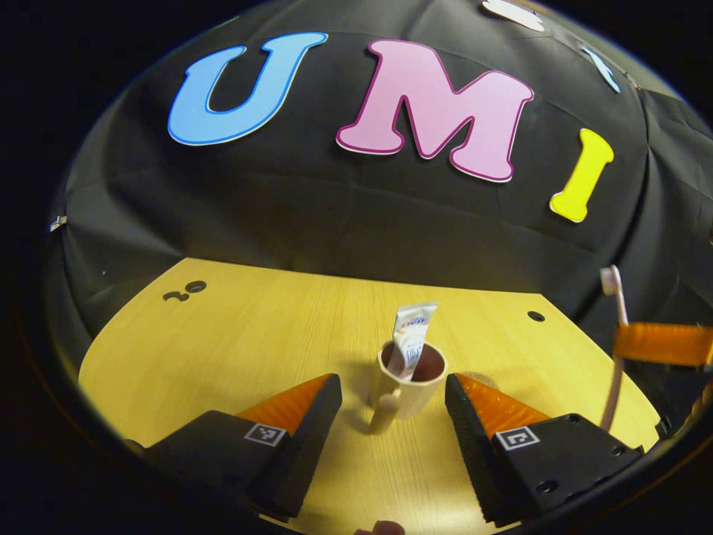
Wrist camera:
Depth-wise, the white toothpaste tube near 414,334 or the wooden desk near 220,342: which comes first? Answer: the white toothpaste tube
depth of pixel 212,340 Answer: about 31.7 cm
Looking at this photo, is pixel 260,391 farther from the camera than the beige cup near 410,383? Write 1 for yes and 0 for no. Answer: 1
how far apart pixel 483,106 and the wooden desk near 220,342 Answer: about 65.7 cm
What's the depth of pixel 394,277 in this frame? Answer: about 55.8 cm
